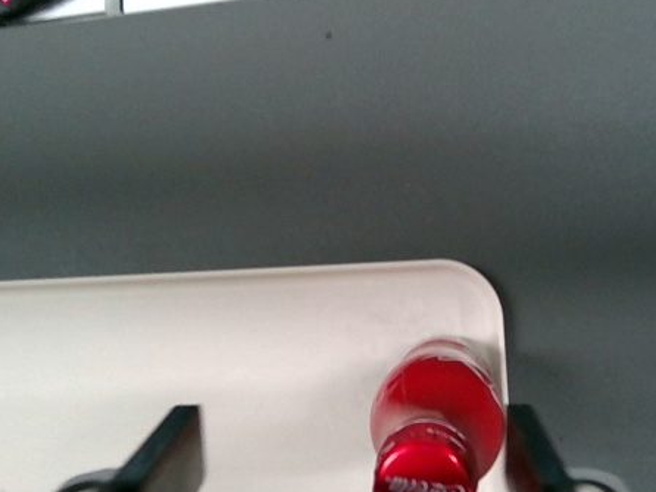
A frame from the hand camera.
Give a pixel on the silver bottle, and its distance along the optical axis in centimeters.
I can't answer that: there isn't a silver bottle in the photo.
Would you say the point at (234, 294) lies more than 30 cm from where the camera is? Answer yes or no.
Yes.
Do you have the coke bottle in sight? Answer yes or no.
Yes.
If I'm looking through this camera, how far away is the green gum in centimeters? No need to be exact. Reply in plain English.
This photo doesn't show any green gum.
